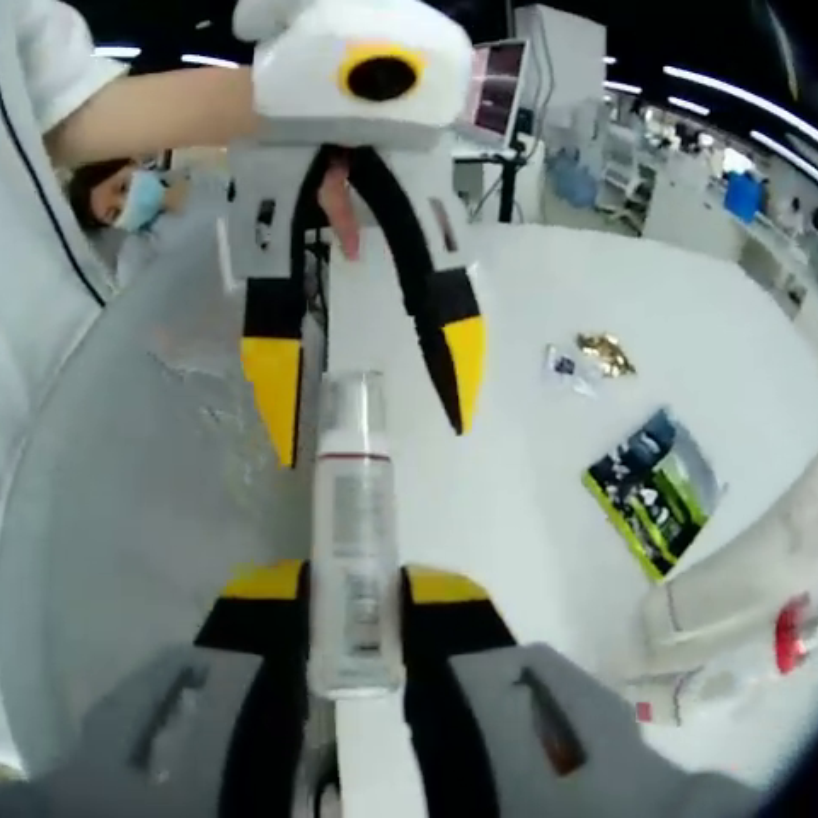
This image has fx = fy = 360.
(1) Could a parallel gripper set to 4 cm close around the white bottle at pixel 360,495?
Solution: yes
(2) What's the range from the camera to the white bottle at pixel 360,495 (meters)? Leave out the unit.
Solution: 0.116
